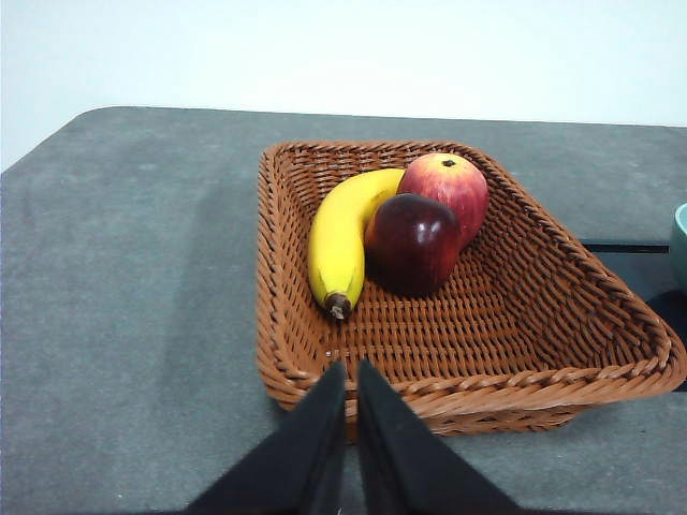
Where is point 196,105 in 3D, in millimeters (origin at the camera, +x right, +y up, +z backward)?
(-224, 220, -707)

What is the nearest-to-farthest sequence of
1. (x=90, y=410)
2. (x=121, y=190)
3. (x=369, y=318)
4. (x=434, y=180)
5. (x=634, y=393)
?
1. (x=634, y=393)
2. (x=90, y=410)
3. (x=369, y=318)
4. (x=434, y=180)
5. (x=121, y=190)

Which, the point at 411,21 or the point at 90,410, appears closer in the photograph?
the point at 90,410

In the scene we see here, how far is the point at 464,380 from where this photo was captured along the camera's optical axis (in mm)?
202

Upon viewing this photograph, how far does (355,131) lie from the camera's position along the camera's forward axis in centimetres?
67.3

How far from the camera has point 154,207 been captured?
445 millimetres

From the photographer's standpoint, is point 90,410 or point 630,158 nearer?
point 90,410

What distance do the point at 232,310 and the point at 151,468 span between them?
118mm

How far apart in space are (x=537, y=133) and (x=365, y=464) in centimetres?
69.8

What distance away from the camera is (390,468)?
0.076 metres

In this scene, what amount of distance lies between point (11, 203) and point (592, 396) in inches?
18.76

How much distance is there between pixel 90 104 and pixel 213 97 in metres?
0.169

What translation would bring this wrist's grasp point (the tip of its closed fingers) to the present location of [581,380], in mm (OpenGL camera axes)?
(96, -22, -85)

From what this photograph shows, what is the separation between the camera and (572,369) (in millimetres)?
211

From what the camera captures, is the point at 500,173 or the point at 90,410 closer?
the point at 90,410

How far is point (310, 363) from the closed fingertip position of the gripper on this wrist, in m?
0.138

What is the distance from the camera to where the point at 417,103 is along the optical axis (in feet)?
2.420

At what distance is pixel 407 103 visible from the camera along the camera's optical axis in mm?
737

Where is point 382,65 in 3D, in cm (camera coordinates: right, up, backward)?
(4.4, 27.6, -70.2)

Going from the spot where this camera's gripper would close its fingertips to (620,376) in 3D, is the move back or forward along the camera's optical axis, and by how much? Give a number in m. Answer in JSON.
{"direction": "forward", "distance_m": 0.087}

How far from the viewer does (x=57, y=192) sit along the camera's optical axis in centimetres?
45.9

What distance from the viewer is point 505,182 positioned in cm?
38.1

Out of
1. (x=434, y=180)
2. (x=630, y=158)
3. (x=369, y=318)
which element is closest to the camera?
(x=369, y=318)

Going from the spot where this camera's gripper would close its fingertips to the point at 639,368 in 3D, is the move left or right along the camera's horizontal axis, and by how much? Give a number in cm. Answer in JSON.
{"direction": "right", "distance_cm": 12.3}

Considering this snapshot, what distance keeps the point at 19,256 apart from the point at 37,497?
0.217 m

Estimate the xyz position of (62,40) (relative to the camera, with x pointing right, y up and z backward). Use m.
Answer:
(-0.378, 0.285, -0.639)

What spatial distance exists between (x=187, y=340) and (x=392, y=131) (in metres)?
0.474
